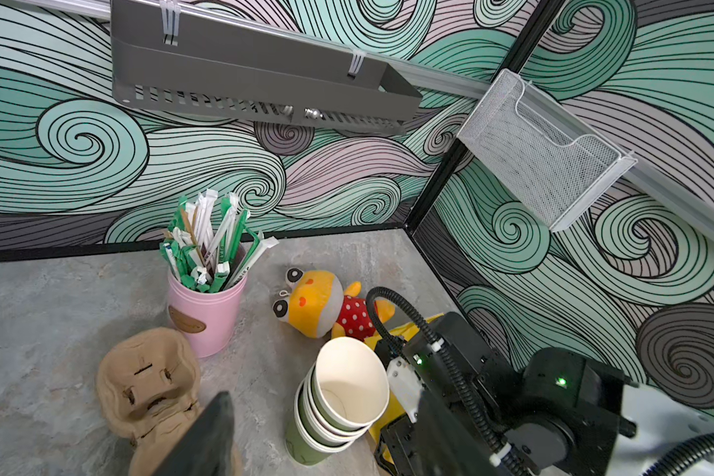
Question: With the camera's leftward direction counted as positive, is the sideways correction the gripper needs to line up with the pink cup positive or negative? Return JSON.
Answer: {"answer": "positive"}

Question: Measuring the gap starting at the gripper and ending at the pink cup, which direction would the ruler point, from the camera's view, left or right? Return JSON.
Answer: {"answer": "left"}

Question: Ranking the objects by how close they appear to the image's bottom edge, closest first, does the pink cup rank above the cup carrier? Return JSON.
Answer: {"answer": "no"}

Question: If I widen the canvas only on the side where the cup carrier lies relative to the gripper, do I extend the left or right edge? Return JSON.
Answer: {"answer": "left"}

